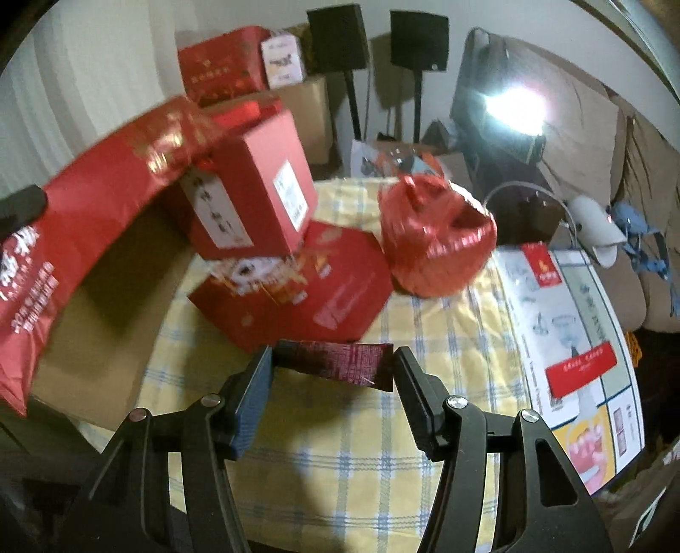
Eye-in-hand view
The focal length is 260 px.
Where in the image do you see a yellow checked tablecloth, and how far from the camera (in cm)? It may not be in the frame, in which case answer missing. column 361, row 447, 15.9 centimeters
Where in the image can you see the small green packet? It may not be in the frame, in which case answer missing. missing
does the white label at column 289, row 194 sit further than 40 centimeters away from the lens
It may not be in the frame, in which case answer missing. no
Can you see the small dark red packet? yes
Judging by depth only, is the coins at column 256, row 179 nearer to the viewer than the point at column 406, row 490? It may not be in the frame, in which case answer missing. missing
